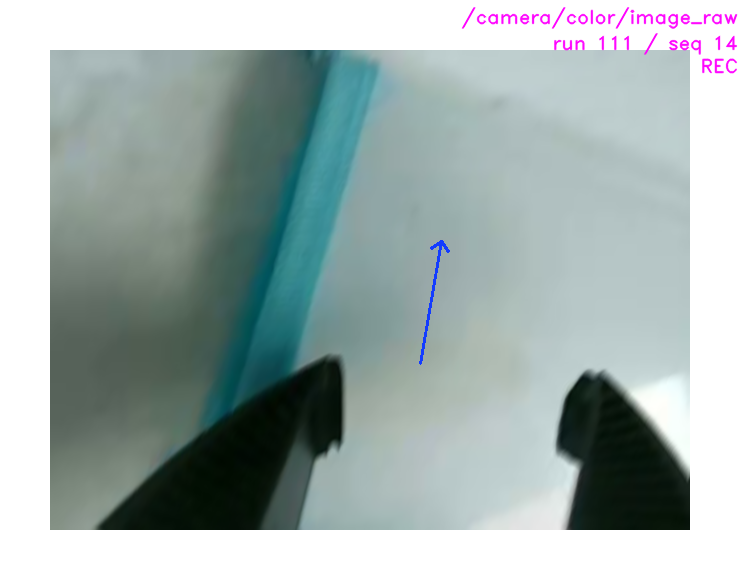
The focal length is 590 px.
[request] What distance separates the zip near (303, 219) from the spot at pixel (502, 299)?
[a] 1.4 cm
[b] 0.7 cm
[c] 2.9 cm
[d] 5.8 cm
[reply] [d]
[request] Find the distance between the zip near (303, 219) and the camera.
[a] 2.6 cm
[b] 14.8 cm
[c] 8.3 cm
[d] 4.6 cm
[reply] [b]
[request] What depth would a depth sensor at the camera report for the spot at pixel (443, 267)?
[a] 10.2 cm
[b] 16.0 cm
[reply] [b]
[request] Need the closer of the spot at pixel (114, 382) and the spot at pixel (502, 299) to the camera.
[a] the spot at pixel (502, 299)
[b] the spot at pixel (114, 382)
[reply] [b]
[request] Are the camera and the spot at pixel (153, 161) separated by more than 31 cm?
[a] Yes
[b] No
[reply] [b]
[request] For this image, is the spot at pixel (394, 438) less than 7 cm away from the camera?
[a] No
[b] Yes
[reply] [a]
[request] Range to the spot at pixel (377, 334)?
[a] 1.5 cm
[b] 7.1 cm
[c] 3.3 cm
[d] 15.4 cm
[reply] [d]
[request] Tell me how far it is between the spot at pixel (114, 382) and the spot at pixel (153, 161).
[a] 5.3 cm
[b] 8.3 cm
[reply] [a]
